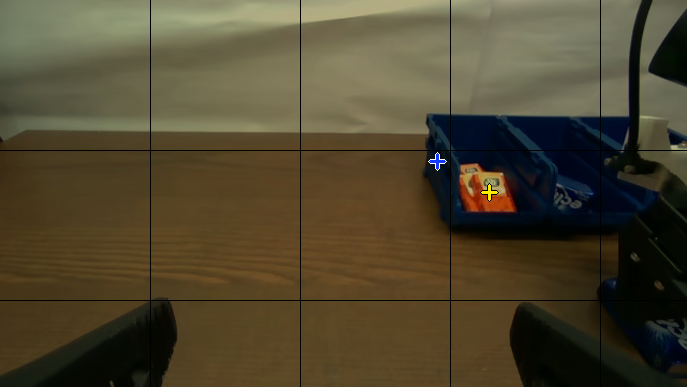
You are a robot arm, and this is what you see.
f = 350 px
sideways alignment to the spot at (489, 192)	151 millimetres to the right
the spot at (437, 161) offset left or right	100 millimetres to the right
